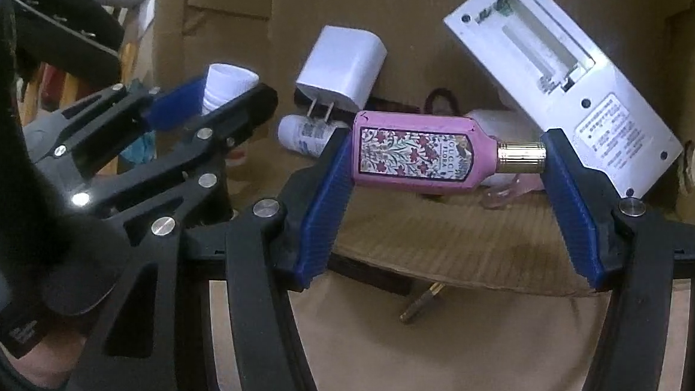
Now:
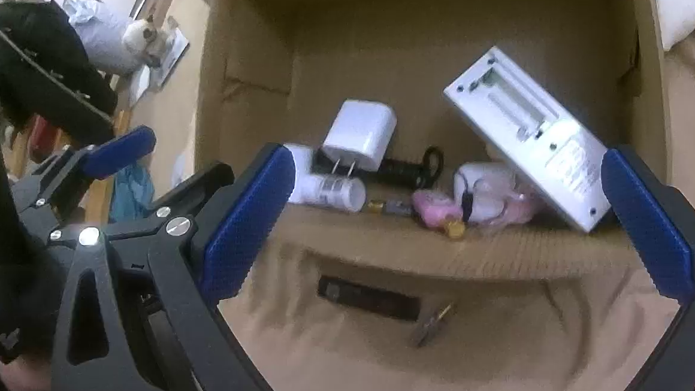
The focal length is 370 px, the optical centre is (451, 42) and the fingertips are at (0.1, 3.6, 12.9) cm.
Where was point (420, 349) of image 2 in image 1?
[410, 326]
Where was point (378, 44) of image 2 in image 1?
out of view
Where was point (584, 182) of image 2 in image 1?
[622, 154]
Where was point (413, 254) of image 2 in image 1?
[405, 229]
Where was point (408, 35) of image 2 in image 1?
out of view
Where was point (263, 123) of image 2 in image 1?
[241, 57]
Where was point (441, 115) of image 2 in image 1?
[441, 49]
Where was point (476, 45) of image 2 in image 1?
out of view
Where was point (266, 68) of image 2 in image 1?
out of view
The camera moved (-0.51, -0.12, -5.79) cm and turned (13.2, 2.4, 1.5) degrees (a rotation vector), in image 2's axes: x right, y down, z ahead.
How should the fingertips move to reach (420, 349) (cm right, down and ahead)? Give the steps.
Same point in image 1: (410, 326)
Lens distortion: too large to triangulate
Depth by eye ~ 18.9 cm
Right of the camera ~ -2.1 cm
Down from the camera ~ 21.2 cm
From the fingertips = (right, down, depth) - fingertips = (-2.1, 21.2, 18.9) - (0.1, 3.6, 12.9) = (-2.2, 17.6, 6.0) cm
Between the fingers? no
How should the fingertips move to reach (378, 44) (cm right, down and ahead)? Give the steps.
Same point in image 1: out of view, so can't triangulate
Depth by eye ~ 30.0 cm
Right of the camera = (x - centre x) * depth / focal length = (378 - 451) * 30.0 / 370 = -5.9 cm
Down from the camera = (y - centre y) * depth / focal length = (44 - 42) * 30.0 / 370 = 0.2 cm
From the fingertips = (right, down, depth) - fingertips = (-5.9, 0.2, 30.0) - (0.1, 3.6, 12.9) = (-6.0, -3.4, 17.1) cm
Between the fingers? no
